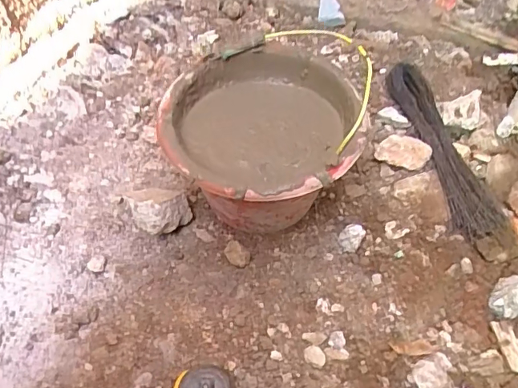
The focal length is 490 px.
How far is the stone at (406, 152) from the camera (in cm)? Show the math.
Edge pixels: (375, 145), (429, 159)
True size ≈ 10.1 cm
Size in pixels = √((429 − 375)² + (159 − 145)²) = 56 px
Distance from the camera = focal length × true size ÷ size in pixels = 490 × 10.1 ÷ 56 = 88.4 cm
